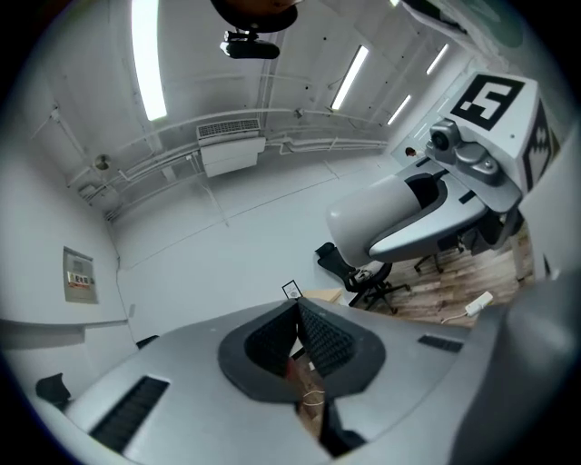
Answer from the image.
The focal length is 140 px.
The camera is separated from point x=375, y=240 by 115 mm.
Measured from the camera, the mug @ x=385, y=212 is 113 mm away.
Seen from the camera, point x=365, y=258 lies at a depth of 126 mm.
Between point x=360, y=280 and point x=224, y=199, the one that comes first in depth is point x=360, y=280.
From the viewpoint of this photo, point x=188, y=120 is 1047 mm away.
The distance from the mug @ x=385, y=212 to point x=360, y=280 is 1464 mm.
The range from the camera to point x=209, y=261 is 1543 mm.
